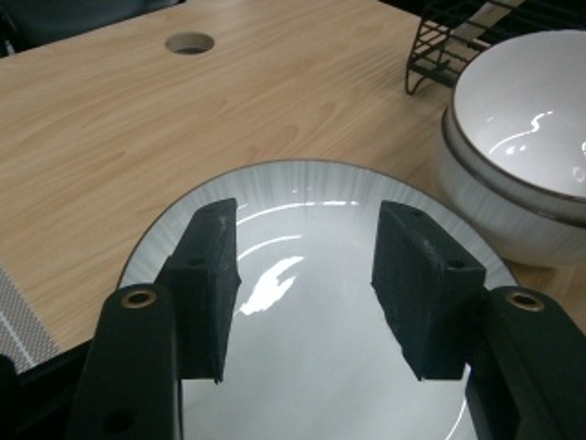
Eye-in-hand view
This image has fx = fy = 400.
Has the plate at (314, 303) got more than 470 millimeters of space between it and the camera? no
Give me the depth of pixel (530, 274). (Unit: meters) roughly 0.241 meters
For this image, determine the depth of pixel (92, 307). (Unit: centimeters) roughly 20.1 centimeters
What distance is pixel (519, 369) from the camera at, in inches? roughly 1.8 inches
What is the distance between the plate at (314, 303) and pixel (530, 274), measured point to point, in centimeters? roughly 13.5 centimeters
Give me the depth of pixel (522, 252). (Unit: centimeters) roughly 20.5 centimeters
